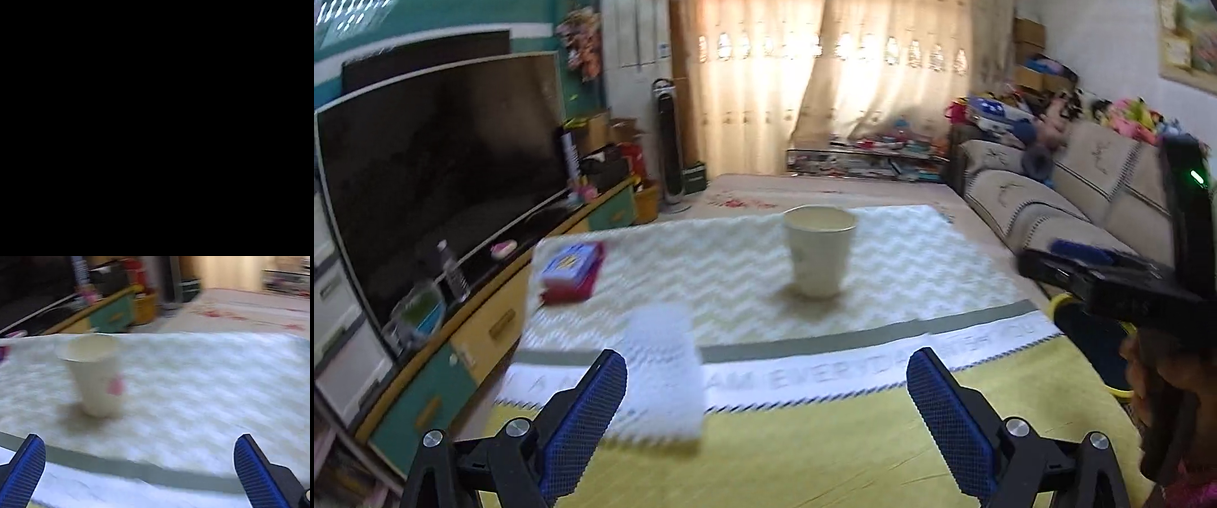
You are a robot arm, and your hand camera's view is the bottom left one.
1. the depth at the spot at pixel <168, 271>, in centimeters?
approximately 233.5 cm
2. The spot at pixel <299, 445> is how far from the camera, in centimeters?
approximately 25.8 cm
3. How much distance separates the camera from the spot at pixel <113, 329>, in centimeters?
approximately 208.3 cm
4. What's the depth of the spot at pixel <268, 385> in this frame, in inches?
approximately 13.2 in
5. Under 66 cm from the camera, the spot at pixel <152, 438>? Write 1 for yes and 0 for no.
1
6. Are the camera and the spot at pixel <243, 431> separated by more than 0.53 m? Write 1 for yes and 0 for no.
0
